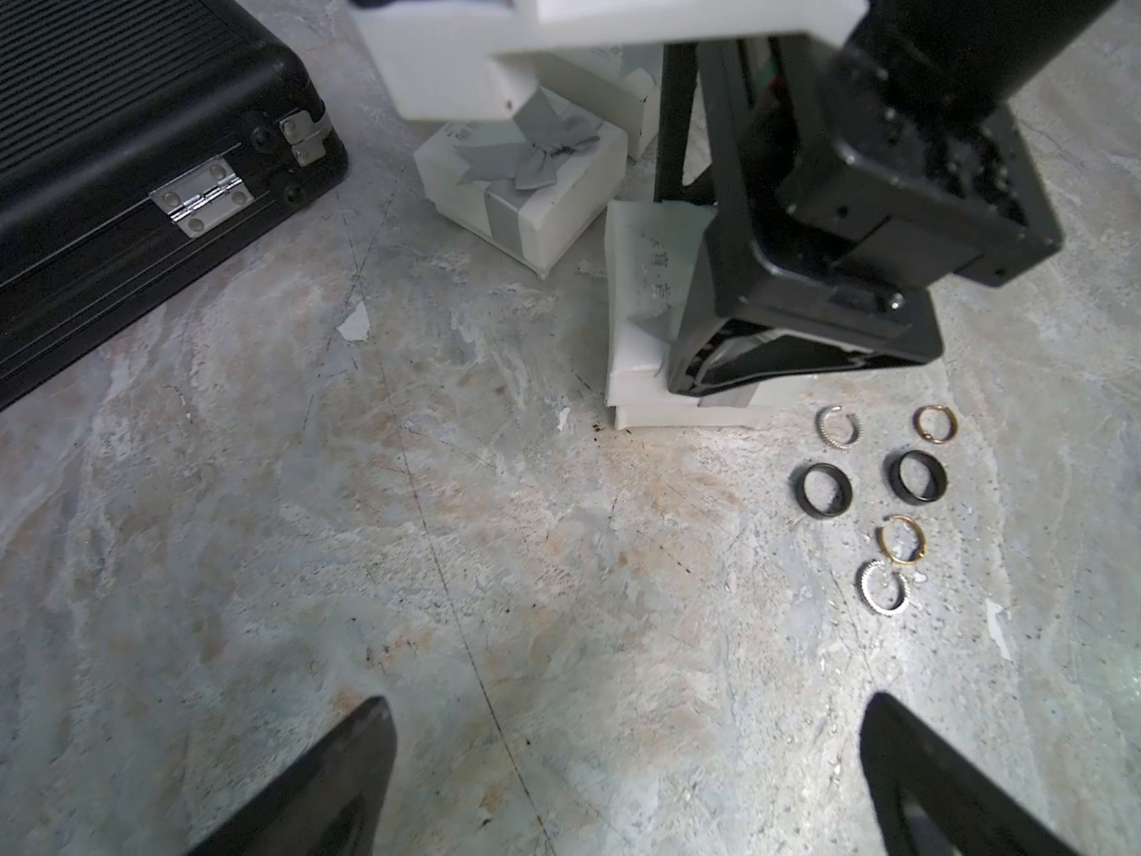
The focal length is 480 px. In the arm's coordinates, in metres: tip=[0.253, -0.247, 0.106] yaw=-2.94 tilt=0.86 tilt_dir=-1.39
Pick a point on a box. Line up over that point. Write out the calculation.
Box: pixel (530, 221)
Going straight down, the gripper lands at: (622, 677)
Offset right in the image ≈ -0.042 m
Offset up in the image ≈ 0.175 m
Image right, in the arm's axes = (cos(yaw), sin(yaw)) = (cos(-2.94), sin(-2.94)) = (-0.980, -0.200)
Image up, in the arm's axes = (-sin(yaw), cos(yaw)) = (0.200, -0.980)
Move = offset right * image right + offset up * image up = -0.042 * (-0.980, -0.200) + 0.175 * (0.200, -0.980) = (0.076, -0.163) m
New position = tip + move = (0.253, -0.247) + (0.076, -0.163) = (0.329, -0.410) m
Distance to move = sqrt(0.076^2 + (-0.163)^2) = 0.180 m
Already lined up (within 0.02 m)? 0.180 >= 0.02, so no
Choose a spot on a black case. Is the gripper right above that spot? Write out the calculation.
Black case: pixel (106, 96)
Going straight down, the gripper lands at: (622, 677)
Offset right in the image ≈ -0.212 m
Offset up in the image ≈ 0.209 m
Image right, in the arm's axes = (cos(yaw), sin(yaw)) = (cos(-2.94), sin(-2.94)) = (-0.980, -0.200)
Image up, in the arm's axes = (-sin(yaw), cos(yaw)) = (0.200, -0.980)
Move = offset right * image right + offset up * image up = -0.212 * (-0.980, -0.200) + 0.209 * (0.200, -0.980) = (0.250, -0.162) m
New position = tip + move = (0.253, -0.247) + (0.250, -0.162) = (0.503, -0.409) m
Distance to move = sqrt(0.250^2 + (-0.162)^2) = 0.298 m
Lined up (within 0.02 m)? 0.298 >= 0.02, so no
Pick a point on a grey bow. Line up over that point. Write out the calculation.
Grey bow: pixel (525, 162)
Going straight down, the gripper lands at: (622, 677)
Offset right in the image ≈ -0.045 m
Offset up in the image ≈ 0.203 m
Image right, in the arm's axes = (cos(yaw), sin(yaw)) = (cos(-2.94), sin(-2.94)) = (-0.980, -0.200)
Image up, in the arm's axes = (-sin(yaw), cos(yaw)) = (0.200, -0.980)
Move = offset right * image right + offset up * image up = -0.045 * (-0.980, -0.200) + 0.203 * (0.200, -0.980) = (0.085, -0.190) m
New position = tip + move = (0.253, -0.247) + (0.085, -0.190) = (0.338, -0.437) m
Distance to move = sqrt(0.085^2 + (-0.190)^2) = 0.208 m
Already lined up (within 0.02 m)? 0.208 >= 0.02, so no
